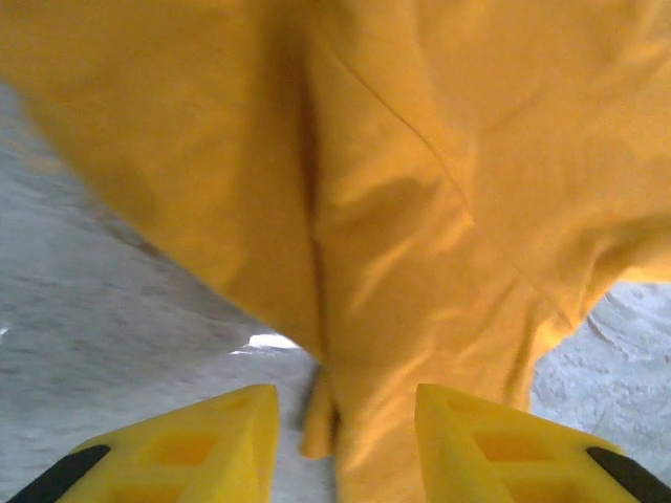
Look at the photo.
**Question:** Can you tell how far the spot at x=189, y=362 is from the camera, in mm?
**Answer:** Its depth is about 103 millimeters.

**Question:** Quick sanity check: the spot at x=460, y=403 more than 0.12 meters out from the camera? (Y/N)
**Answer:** N.

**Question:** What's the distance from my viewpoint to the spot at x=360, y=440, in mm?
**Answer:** About 115 millimeters from the camera.

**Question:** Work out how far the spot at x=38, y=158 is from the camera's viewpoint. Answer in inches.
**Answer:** 3.2 inches.

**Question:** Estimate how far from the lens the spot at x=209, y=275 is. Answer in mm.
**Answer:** The spot at x=209, y=275 sits about 91 millimeters away.

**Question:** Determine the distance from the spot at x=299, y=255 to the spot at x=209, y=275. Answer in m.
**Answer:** Approximately 0.021 meters.

